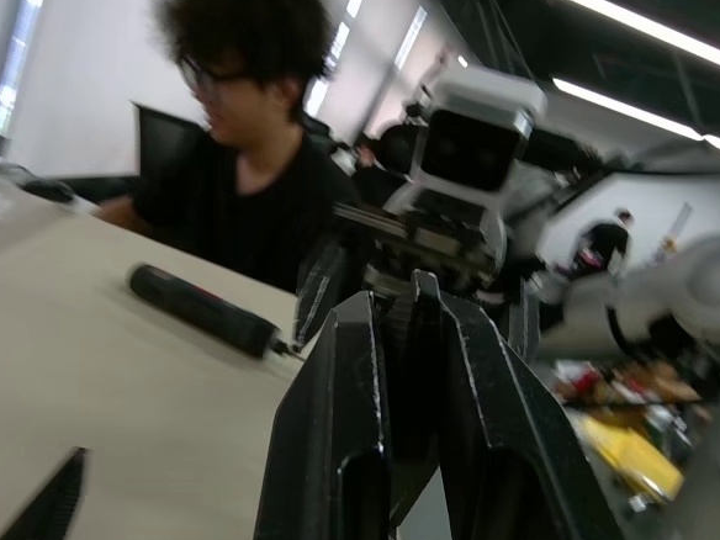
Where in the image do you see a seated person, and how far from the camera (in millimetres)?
(244, 168), 880 millimetres

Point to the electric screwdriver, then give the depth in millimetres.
(202, 308), 513 millimetres

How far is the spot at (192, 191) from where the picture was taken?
The depth is 919 millimetres.

